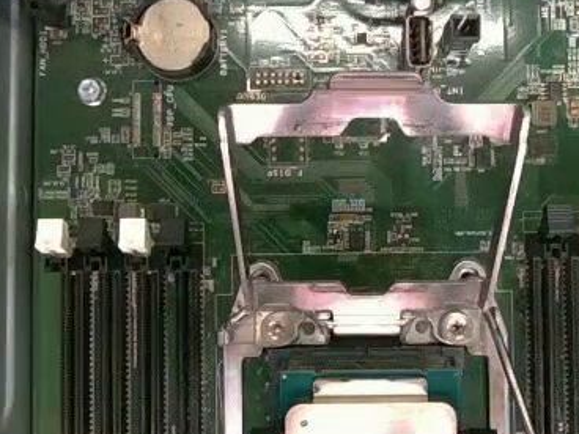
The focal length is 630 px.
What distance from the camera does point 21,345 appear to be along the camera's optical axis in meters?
0.169

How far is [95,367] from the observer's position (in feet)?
0.558

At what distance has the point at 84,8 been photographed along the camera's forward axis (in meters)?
0.177

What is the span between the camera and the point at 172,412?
0.168 meters

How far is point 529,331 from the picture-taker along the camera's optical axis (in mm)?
162

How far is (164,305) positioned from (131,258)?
15 millimetres

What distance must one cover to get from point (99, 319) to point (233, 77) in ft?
0.244

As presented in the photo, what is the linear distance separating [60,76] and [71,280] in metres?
0.056

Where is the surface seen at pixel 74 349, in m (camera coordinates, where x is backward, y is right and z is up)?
(-0.170, -0.057, -0.035)

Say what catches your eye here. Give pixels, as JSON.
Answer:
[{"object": "cpu cover", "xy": [373, 101]}]

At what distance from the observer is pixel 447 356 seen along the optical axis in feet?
0.523

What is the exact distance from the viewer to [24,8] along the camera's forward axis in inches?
6.83

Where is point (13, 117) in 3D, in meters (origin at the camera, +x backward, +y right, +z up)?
(-0.171, -0.073, 0.027)

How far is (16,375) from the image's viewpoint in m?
0.168

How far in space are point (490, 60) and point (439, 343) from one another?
0.078 m
